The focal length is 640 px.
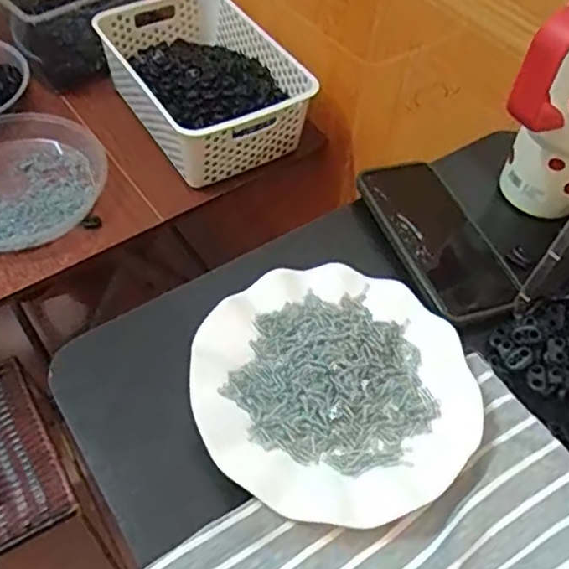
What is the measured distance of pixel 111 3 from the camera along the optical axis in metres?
0.927

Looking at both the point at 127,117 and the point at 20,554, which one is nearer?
the point at 127,117

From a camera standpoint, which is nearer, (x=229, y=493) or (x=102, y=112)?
(x=229, y=493)

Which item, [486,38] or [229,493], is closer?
[229,493]

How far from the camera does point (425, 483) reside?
398 mm

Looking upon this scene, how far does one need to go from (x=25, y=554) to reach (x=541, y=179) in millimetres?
977

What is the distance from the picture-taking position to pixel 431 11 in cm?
68.3

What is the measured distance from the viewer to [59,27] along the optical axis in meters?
0.962

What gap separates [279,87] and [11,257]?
43.0cm

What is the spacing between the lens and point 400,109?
0.777 meters

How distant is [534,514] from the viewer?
16.15 inches

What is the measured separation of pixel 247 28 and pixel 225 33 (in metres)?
0.055

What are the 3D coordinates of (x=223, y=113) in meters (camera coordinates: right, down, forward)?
(-0.084, -0.235, 0.856)

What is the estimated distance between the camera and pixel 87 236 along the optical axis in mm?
792

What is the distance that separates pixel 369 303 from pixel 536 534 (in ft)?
0.587

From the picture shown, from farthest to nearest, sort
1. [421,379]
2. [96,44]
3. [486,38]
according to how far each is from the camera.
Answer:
1. [96,44]
2. [486,38]
3. [421,379]

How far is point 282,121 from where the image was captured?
829mm

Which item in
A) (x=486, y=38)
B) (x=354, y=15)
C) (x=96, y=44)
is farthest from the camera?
(x=96, y=44)

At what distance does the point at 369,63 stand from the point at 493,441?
1.764 feet

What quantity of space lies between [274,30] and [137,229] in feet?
1.359

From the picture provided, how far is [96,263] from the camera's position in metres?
1.145

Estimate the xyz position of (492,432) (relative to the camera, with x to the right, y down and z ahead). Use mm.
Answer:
(137, 97, 435)

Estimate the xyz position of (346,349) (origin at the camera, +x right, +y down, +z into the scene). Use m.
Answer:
(0.042, 0.044, 0.445)
